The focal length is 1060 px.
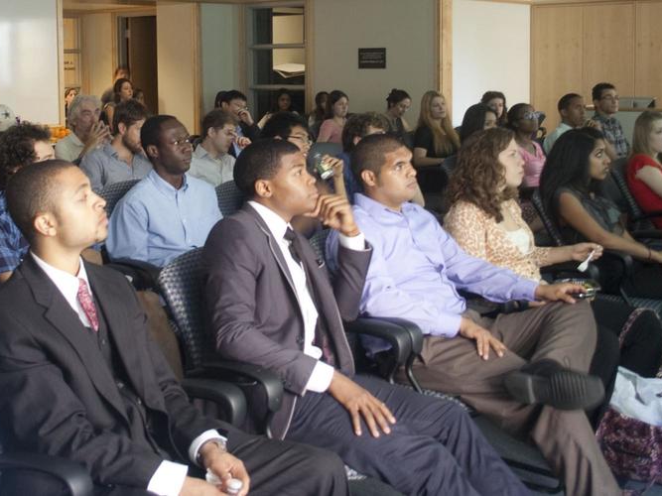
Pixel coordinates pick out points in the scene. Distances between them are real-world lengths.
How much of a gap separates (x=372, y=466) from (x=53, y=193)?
1.06 meters

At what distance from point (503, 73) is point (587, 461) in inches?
411

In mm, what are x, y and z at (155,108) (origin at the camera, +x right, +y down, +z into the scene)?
(-2579, -2048, 15578)

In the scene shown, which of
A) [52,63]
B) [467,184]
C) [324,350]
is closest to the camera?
[324,350]

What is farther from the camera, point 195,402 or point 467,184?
point 467,184

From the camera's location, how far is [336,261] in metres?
3.42

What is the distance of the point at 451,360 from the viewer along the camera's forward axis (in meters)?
3.38

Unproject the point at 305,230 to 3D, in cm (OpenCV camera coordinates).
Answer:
(-10, -7, 406)

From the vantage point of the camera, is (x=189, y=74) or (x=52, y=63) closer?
(x=52, y=63)

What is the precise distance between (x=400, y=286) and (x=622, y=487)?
3.42ft

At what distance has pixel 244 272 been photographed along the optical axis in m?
2.90

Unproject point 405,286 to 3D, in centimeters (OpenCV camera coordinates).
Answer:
(25, 13, 361)

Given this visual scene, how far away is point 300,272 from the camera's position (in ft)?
10.2

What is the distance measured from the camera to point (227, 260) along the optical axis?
9.53 feet

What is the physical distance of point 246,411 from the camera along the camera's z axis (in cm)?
274

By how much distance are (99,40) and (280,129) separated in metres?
10.5

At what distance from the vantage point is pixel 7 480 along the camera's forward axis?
88.1 inches

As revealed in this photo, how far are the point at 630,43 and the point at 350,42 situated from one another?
352cm

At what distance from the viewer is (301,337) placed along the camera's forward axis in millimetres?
3004

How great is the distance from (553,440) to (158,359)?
1.20 metres

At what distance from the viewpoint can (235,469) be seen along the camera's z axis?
7.77 ft

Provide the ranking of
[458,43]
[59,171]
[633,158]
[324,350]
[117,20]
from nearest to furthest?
[59,171], [324,350], [633,158], [458,43], [117,20]

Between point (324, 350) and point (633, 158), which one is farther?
point (633, 158)
